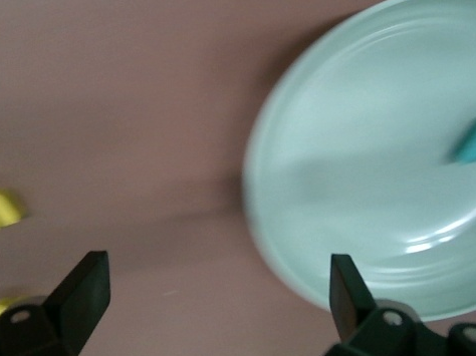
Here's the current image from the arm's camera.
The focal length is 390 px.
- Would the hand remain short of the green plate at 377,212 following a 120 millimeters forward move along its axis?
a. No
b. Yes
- a
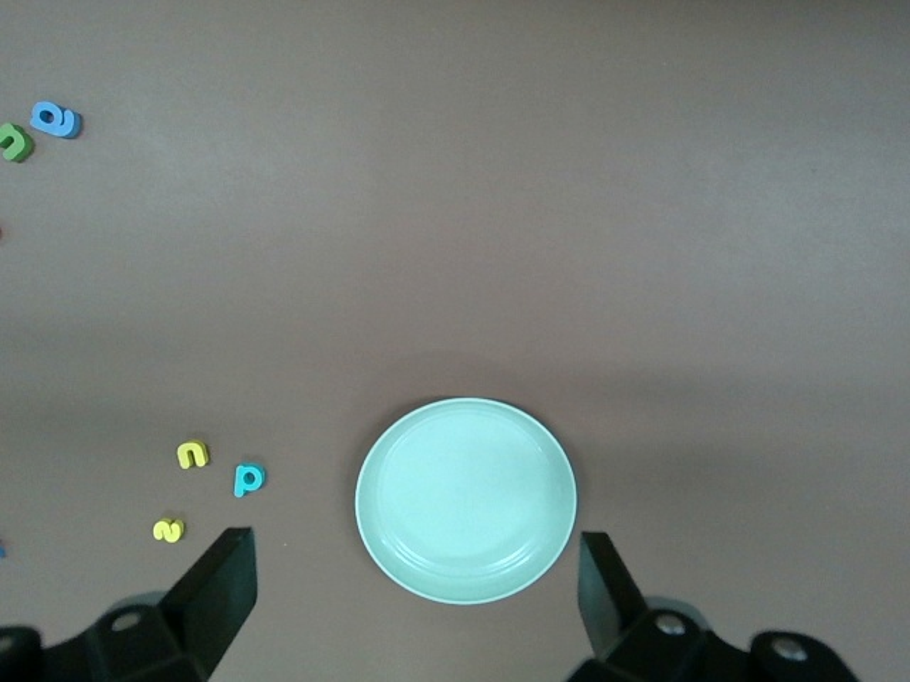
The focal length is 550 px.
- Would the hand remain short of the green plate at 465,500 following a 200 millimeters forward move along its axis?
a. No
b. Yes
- b
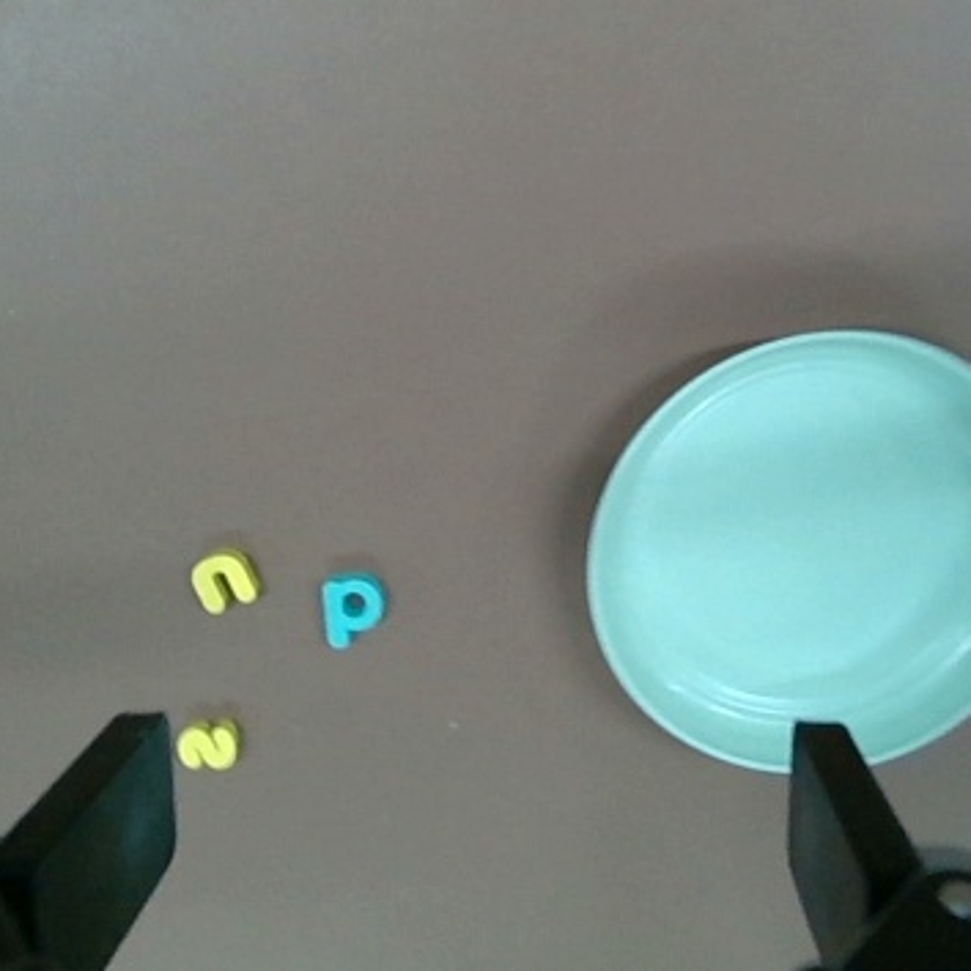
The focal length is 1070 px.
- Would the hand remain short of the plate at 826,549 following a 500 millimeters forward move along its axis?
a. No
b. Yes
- a
